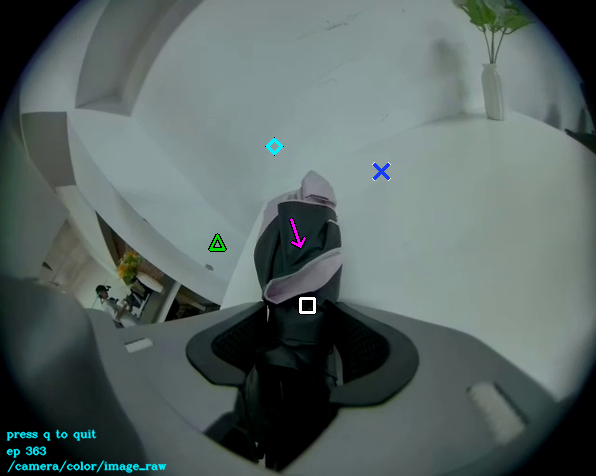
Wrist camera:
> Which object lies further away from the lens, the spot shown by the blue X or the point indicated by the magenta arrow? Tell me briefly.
The spot shown by the blue X, it's more distant.
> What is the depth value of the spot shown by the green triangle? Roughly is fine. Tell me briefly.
It's roughly 44 centimeters from the lens.
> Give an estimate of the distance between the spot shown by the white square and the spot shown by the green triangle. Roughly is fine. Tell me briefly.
I'd say 45 centimeters.
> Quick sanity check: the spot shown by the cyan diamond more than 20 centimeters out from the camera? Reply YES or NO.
YES
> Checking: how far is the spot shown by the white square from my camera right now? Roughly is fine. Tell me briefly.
10 centimeters.
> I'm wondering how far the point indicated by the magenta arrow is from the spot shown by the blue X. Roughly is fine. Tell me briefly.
I get 20 centimeters.
